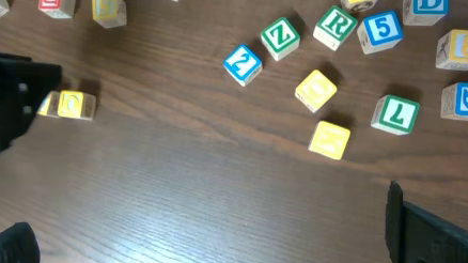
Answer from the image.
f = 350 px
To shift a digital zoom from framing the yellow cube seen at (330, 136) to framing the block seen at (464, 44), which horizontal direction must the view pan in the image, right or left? right
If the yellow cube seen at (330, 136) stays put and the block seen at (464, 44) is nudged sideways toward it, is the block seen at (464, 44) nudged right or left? left
